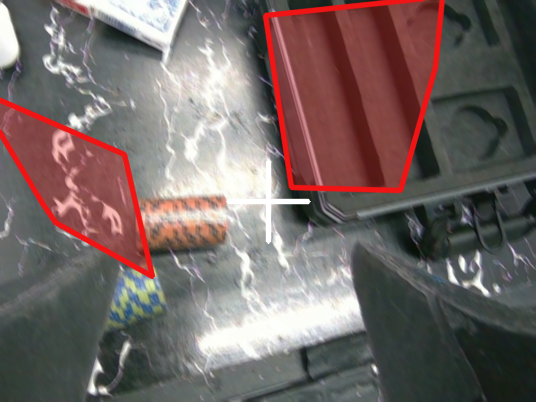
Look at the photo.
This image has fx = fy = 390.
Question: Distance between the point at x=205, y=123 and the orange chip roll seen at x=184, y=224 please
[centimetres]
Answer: 10.2cm

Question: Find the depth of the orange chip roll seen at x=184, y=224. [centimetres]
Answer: 28.7cm

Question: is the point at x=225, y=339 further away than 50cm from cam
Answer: no

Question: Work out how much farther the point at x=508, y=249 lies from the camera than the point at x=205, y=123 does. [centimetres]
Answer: 5.8cm

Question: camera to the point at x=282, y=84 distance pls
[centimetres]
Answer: 32.9cm

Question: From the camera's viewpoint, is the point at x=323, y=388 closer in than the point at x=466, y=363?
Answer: no

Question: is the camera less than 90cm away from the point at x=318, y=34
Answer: yes

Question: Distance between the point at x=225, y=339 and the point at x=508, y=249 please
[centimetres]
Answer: 29.2cm

